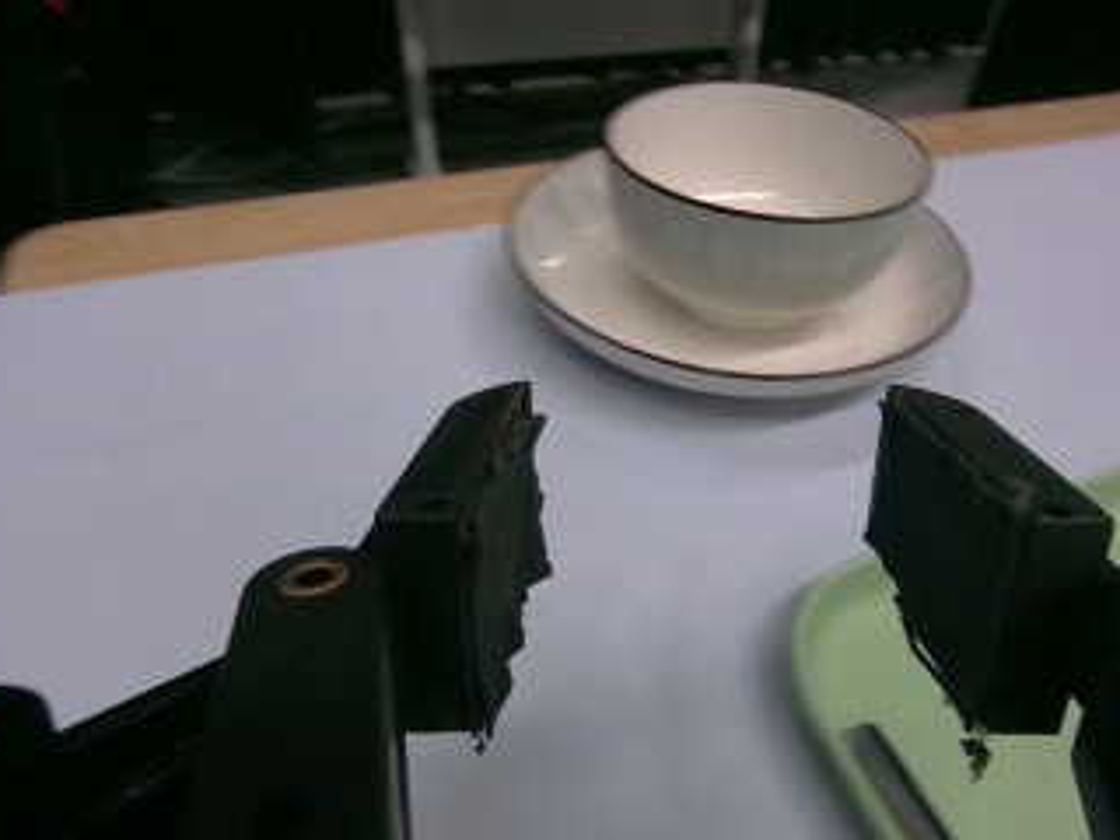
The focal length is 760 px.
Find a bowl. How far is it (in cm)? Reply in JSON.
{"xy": [768, 183], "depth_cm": 31.7}
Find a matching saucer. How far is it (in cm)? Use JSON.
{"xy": [568, 260], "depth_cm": 31.8}
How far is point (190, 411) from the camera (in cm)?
25.9
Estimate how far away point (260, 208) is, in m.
0.401
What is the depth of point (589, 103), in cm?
211.3
